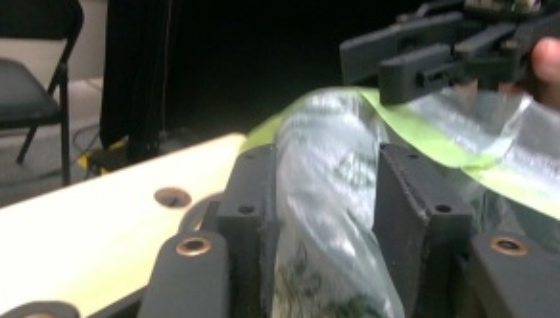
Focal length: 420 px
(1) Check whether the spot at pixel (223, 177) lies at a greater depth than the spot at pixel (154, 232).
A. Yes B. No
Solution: A
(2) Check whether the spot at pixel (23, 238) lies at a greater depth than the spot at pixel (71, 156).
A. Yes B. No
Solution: B
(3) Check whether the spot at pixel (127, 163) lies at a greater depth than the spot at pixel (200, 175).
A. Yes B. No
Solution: A
